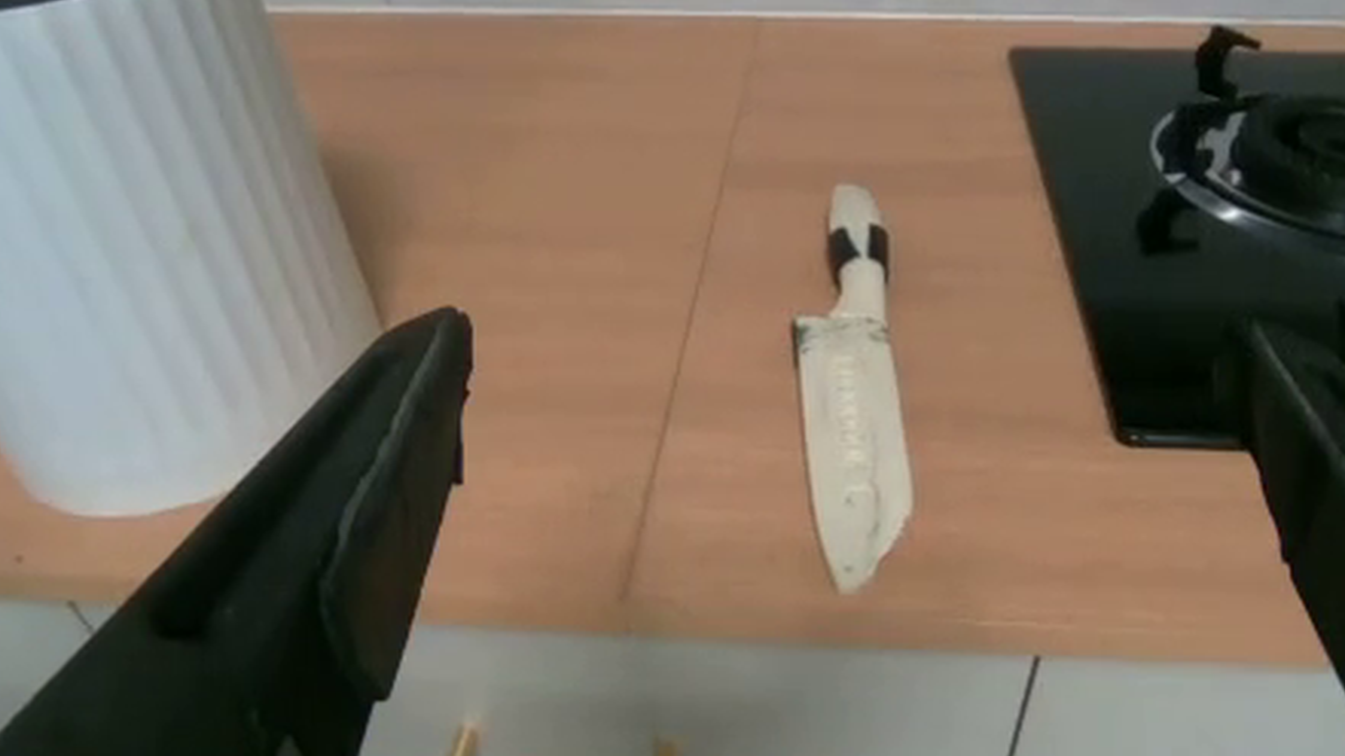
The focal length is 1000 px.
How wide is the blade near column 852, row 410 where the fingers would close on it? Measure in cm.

Around 4.0 centimetres.

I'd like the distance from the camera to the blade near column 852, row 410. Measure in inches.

Around 16.5 inches.

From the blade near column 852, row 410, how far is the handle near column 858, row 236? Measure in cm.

Around 11.9 centimetres.

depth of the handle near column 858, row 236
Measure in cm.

Around 50.2 centimetres.

